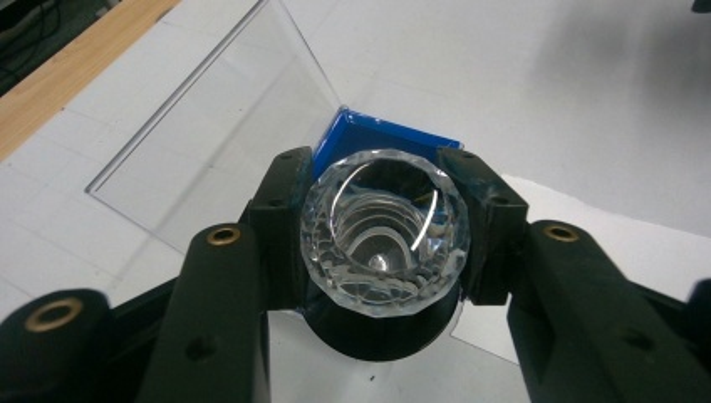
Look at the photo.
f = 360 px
Q: What's the range from the camera to the point at x=671, y=84? A rough figure will do.
A: about 26 cm
Q: Along the viewing direction, how far away is the point at x=482, y=61? A rough figure will do.
A: about 28 cm
Q: If you stretched a string from the point at x=671, y=84 straight to the point at x=240, y=207, how long would it be? A rough figure will do.
A: about 31 cm
Q: For this image, determine the depth of the point at x=277, y=219. A rough figure will do.
A: about 8 cm
